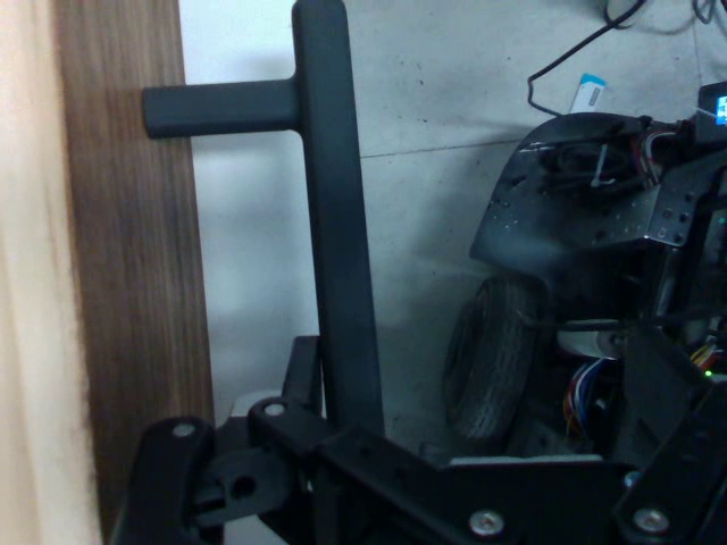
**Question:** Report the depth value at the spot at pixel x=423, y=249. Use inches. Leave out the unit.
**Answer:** 30.4

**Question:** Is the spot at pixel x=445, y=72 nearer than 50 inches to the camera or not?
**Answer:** Yes.

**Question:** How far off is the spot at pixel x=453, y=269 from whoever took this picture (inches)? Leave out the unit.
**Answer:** 30.3

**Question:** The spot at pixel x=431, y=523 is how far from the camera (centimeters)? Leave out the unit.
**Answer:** 9.5

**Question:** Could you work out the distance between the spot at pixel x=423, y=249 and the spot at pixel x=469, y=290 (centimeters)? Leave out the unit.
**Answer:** 6.9

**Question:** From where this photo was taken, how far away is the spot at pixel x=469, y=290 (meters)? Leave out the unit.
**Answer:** 0.769

